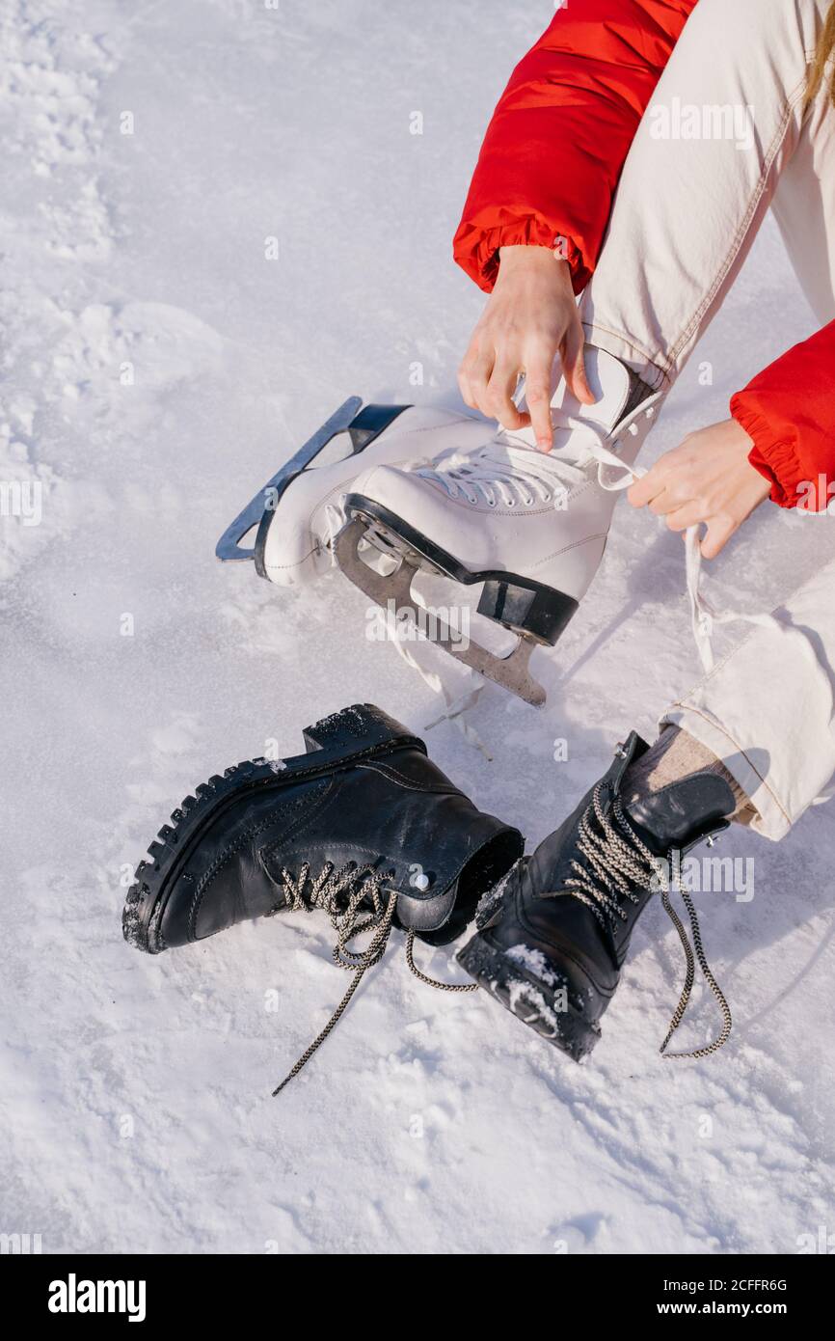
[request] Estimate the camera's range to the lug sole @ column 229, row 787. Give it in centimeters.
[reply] 110.5 cm, roughly.
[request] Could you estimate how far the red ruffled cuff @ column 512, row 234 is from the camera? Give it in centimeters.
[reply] About 114.5 cm from the camera.
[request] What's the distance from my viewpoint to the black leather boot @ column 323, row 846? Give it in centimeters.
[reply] Looks like 109.7 cm.
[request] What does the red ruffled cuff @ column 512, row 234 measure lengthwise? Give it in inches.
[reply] I'd put the red ruffled cuff @ column 512, row 234 at 3.3 in.
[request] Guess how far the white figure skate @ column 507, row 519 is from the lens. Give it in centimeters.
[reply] Around 115.9 cm.
